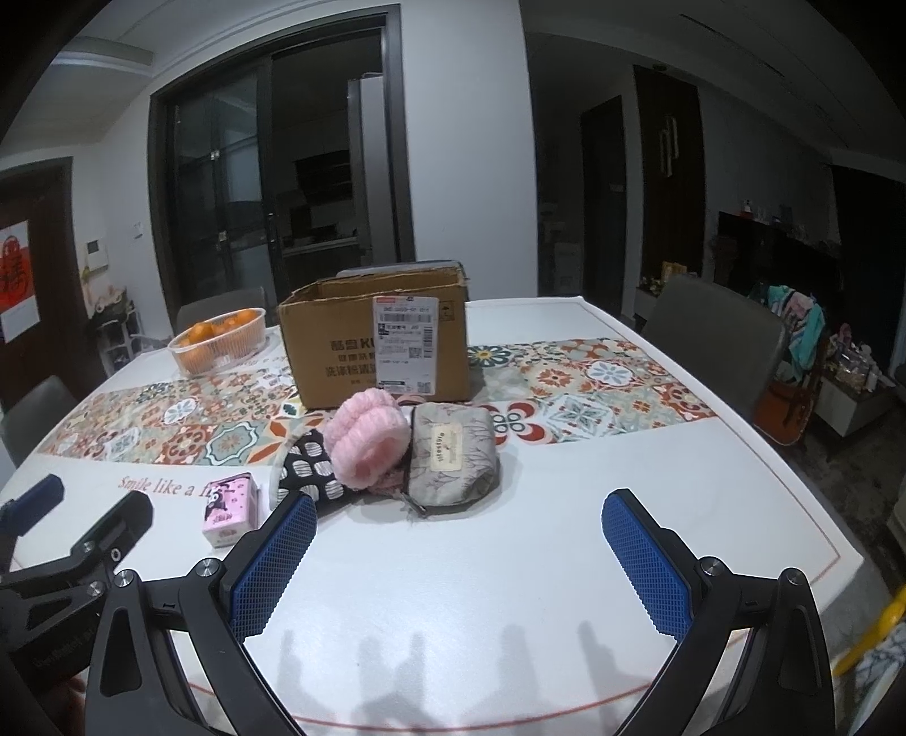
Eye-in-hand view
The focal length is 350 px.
<question>what depth is the cardboard box at <328, 317> at
A) 4.2 cm B) 8.9 cm C) 38.8 cm D) 18.5 cm</question>
<answer>C</answer>
<question>How wide do my fingers need to spread to hold the grey fabric pouch at <454, 456>?
A) 7.7 cm B) 32.1 cm C) 15.7 cm D) 65.6 cm</question>
<answer>A</answer>
